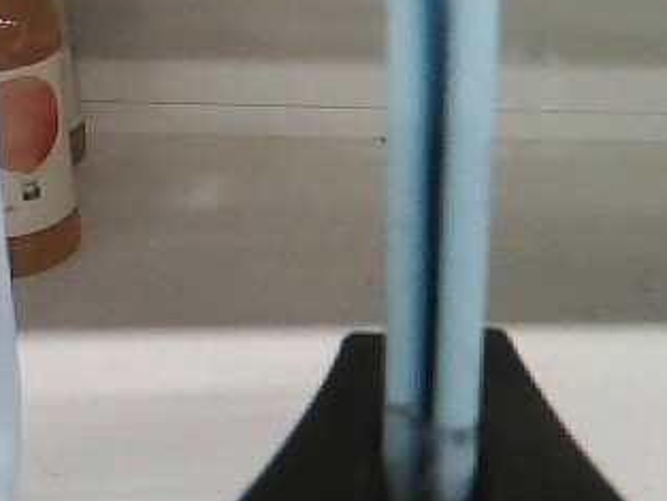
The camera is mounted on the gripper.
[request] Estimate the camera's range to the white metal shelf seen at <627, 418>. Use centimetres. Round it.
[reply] 44 centimetres
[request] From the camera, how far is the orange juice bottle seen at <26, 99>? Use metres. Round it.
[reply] 0.53 metres
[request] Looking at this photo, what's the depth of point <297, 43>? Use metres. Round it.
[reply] 0.64 metres
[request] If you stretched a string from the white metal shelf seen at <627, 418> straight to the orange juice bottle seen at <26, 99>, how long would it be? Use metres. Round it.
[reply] 0.32 metres
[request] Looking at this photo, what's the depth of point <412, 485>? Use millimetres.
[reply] 94 millimetres
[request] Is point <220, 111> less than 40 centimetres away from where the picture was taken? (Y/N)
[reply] N
